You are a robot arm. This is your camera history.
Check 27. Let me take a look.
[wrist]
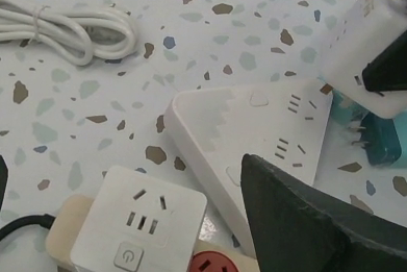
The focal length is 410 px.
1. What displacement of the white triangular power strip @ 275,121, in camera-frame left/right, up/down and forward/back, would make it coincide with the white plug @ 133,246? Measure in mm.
104 millimeters left; 57 millimeters down; 98 millimeters back
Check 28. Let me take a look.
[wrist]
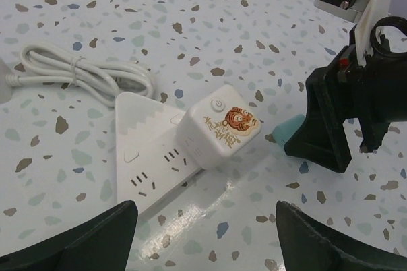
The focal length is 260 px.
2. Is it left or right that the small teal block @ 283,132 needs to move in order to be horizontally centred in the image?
left
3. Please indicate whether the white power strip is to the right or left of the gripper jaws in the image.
left
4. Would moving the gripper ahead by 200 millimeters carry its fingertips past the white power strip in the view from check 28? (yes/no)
yes
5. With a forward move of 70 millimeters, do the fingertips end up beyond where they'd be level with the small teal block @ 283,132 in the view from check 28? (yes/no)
no
